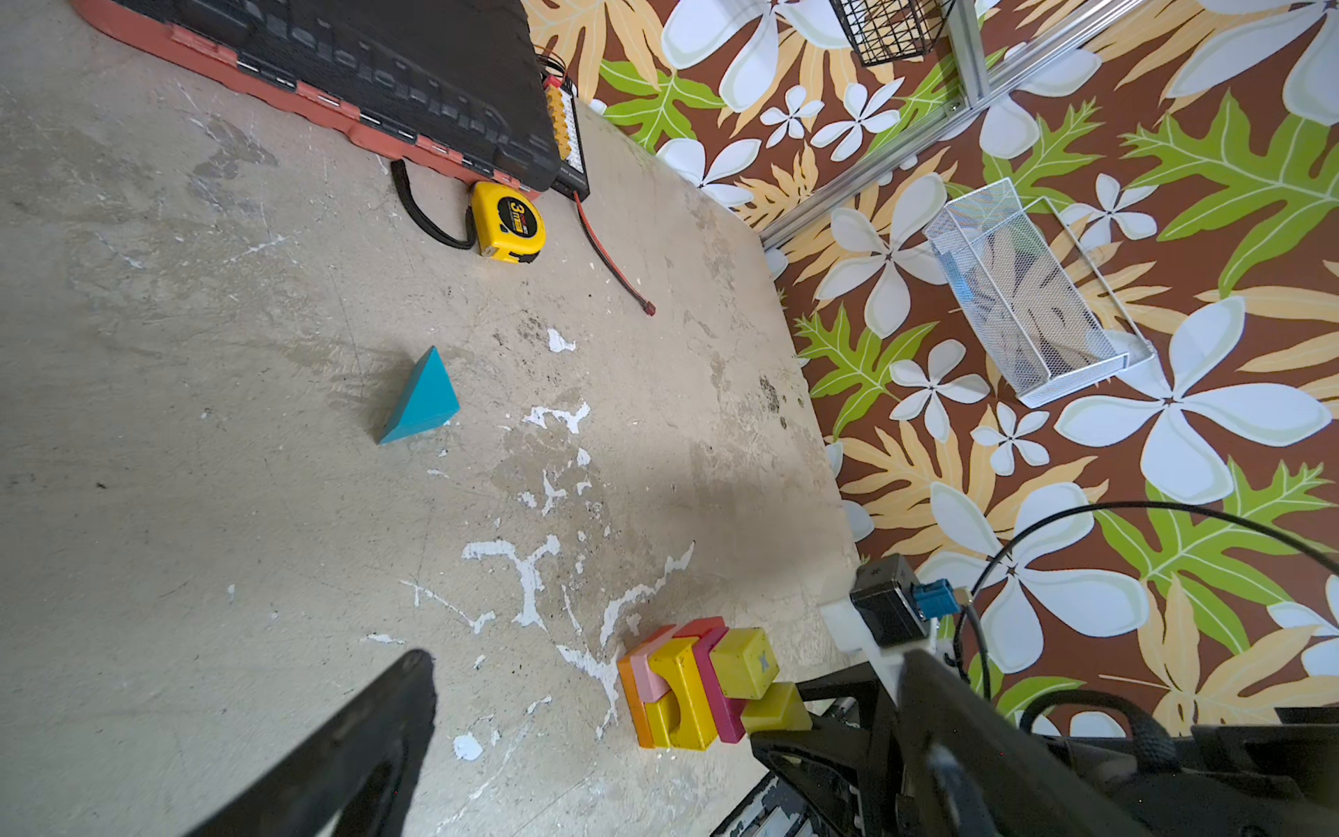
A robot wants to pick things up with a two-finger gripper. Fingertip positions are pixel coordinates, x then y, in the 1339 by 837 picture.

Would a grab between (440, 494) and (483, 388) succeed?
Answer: No

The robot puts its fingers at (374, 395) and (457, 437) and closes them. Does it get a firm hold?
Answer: Yes

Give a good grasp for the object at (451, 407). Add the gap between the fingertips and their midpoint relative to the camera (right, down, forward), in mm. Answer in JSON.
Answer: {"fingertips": [[379, 387], [459, 429]], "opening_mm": 51, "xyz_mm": [-152, -2, 290]}

